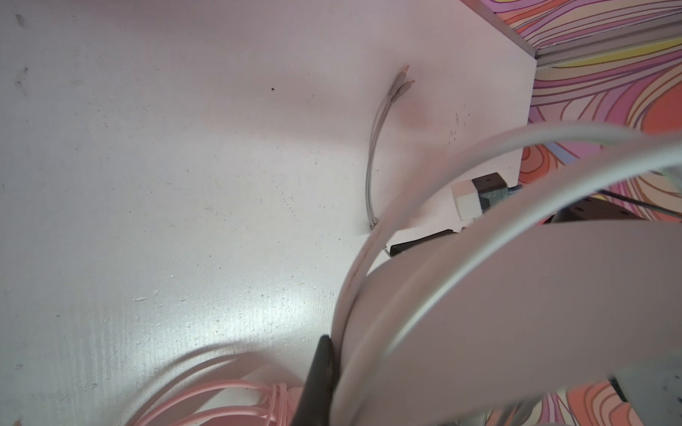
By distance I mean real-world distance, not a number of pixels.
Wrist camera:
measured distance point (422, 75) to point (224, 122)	27.4 cm.
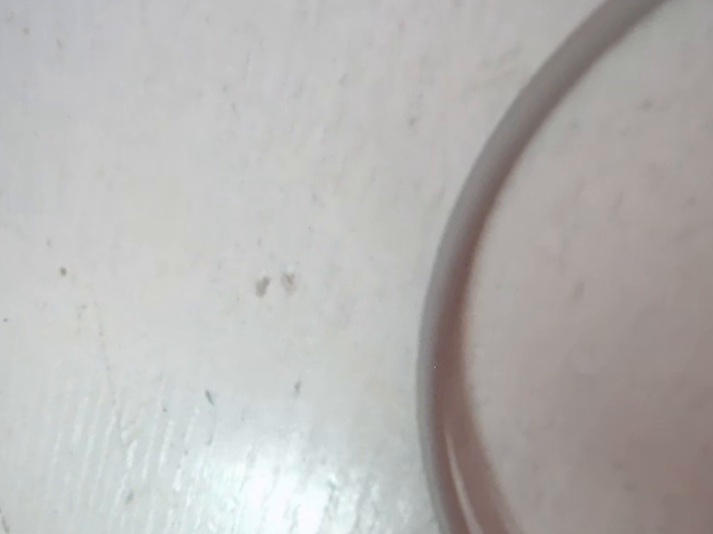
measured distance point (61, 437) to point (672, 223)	12.2 cm.
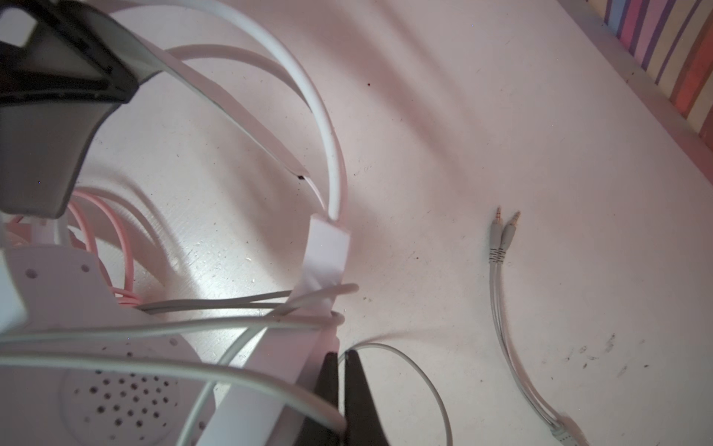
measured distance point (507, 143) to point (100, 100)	30.2 cm.
